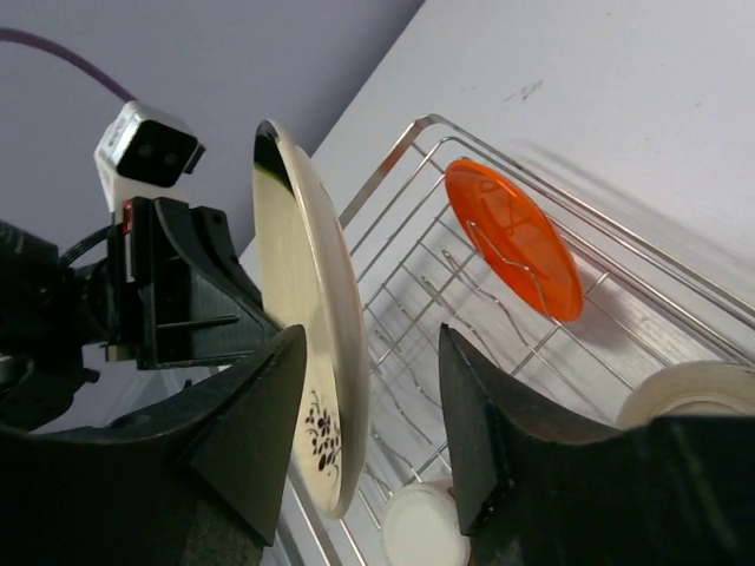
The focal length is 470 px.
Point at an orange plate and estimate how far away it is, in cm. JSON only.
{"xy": [501, 221], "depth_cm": 33.3}
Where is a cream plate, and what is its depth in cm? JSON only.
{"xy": [323, 303], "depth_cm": 12.1}
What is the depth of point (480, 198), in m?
0.338
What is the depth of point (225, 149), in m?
0.649
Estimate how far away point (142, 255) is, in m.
0.261
